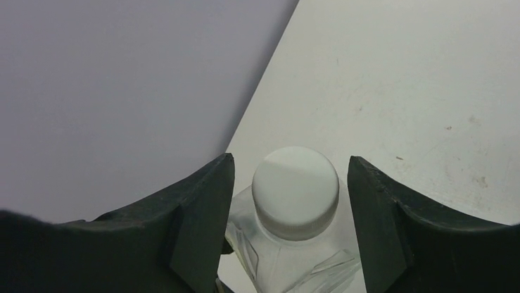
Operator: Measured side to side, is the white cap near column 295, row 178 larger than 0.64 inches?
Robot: Yes.
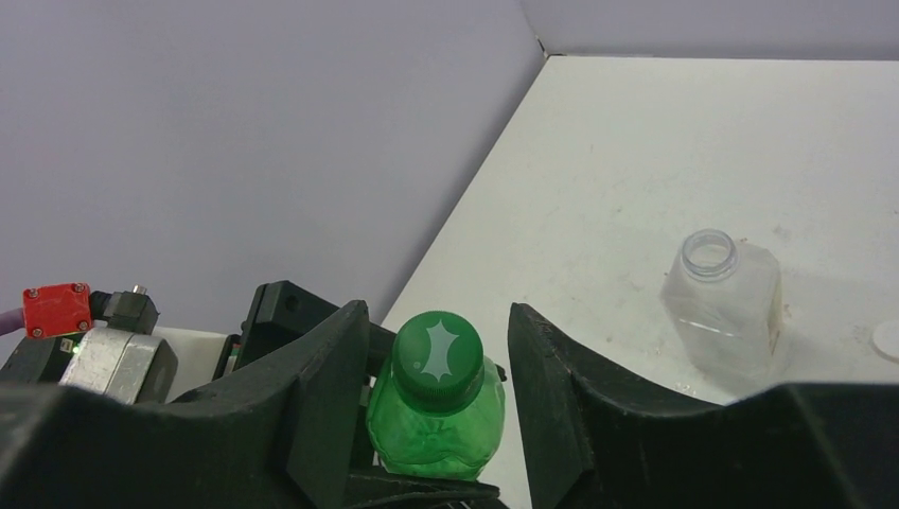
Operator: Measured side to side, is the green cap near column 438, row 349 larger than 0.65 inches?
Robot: Yes.
